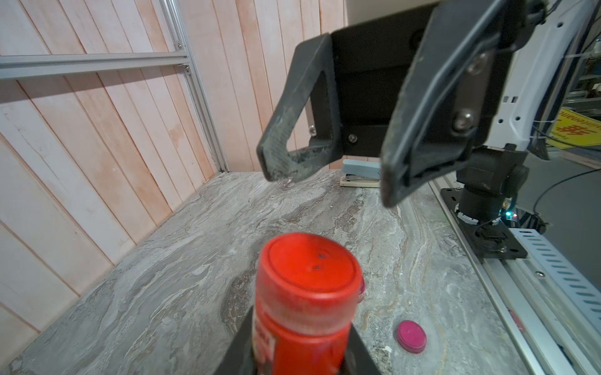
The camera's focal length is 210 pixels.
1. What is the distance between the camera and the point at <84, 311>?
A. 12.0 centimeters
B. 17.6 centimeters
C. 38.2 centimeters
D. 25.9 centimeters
C
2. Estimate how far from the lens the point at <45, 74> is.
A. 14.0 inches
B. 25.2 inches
A
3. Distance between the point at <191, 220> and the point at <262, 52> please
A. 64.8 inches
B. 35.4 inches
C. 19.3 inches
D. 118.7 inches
C
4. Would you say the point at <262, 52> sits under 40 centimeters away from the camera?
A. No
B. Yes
A
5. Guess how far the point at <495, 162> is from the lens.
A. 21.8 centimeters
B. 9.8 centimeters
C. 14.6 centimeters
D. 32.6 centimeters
D
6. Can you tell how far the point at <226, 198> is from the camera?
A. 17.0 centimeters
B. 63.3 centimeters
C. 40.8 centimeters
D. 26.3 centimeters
B
